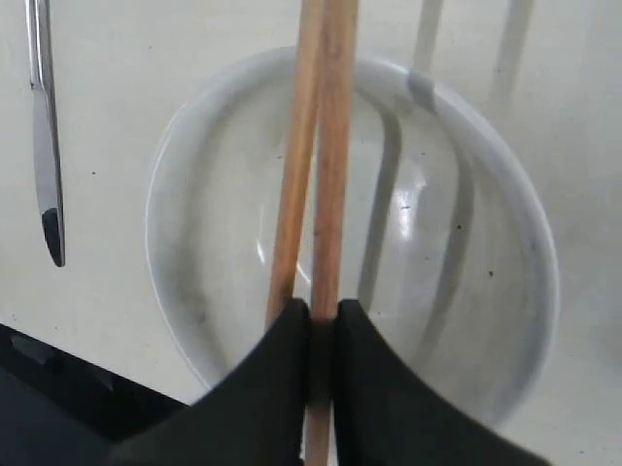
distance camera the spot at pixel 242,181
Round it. Around 18cm.
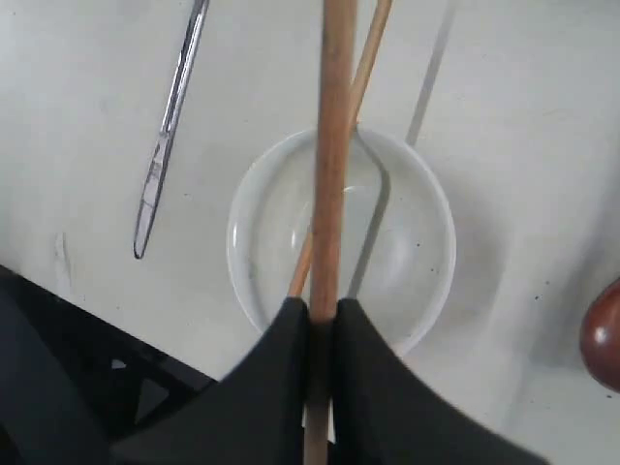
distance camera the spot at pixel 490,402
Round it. Around 25cm.
